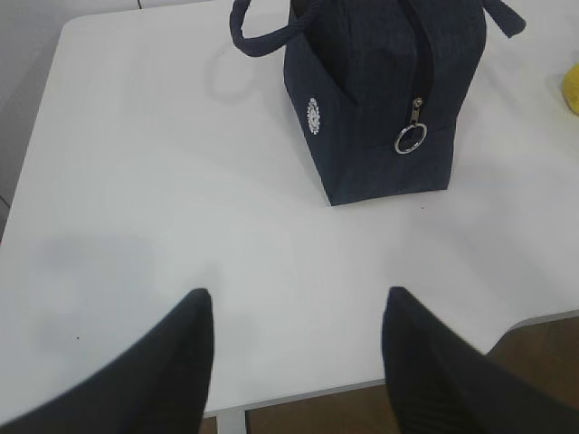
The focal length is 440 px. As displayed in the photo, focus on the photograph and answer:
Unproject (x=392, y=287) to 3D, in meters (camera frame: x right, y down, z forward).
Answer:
(0.094, 0.078, 0.408)

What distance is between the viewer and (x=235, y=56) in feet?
2.009

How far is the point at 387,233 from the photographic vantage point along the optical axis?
0.440 metres

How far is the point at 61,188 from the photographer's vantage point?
0.488 metres

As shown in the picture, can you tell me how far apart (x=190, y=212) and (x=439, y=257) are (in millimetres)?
252

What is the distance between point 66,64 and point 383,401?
57.5 centimetres

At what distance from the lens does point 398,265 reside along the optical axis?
0.419 m

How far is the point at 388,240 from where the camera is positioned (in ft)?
1.427

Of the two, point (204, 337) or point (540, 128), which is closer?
point (204, 337)

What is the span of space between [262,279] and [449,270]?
0.173 metres

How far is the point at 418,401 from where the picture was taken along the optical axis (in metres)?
0.090

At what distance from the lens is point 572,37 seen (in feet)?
1.994

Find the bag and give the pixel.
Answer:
(380, 99)

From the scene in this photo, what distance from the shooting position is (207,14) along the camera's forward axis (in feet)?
2.207

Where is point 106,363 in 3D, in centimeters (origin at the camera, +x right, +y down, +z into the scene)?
(-15.3, 13.5, 37.6)

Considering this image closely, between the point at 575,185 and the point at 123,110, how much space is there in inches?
20.45

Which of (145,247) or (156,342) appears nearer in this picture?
(156,342)

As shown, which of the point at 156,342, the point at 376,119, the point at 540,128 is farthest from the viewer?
the point at 540,128
